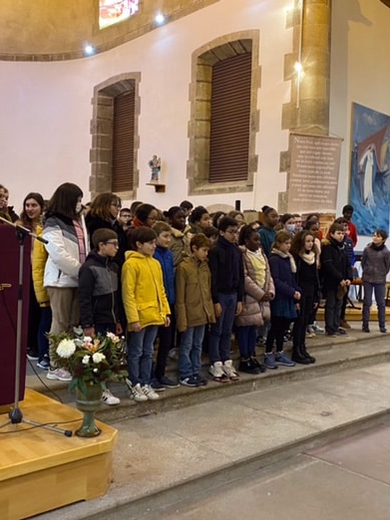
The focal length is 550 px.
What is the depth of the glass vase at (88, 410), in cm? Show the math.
Edge pixels: (89, 384), (88, 438)
Real size ≈ 27.8 cm
Size in the image = √((89 − 88)² + (438 − 384)²) = 54 px
Depth = focal length × real size ÷ size in the image = 550 × 27.8 ÷ 54 = 283.1 cm
